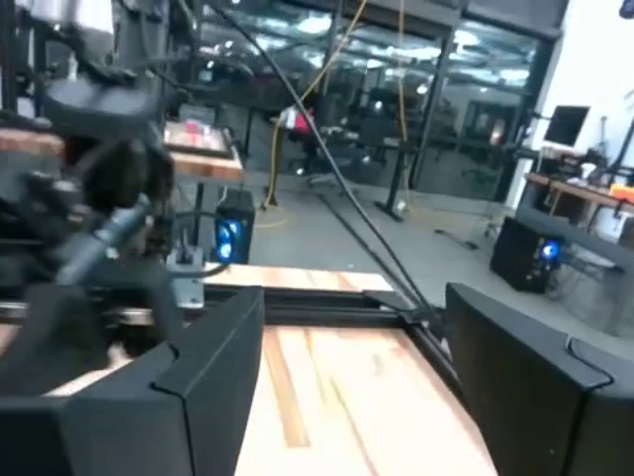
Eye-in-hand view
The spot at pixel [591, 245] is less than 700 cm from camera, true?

Yep.

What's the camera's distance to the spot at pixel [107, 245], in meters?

0.276 m, roughly.

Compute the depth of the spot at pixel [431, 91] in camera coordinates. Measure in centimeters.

Around 467.5 cm.

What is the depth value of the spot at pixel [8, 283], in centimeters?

It's 24.0 cm away.

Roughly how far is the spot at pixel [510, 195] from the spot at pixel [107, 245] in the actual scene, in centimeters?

Straight line: 547.5 cm.

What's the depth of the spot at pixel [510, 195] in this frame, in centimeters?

Estimated at 513.5 cm.

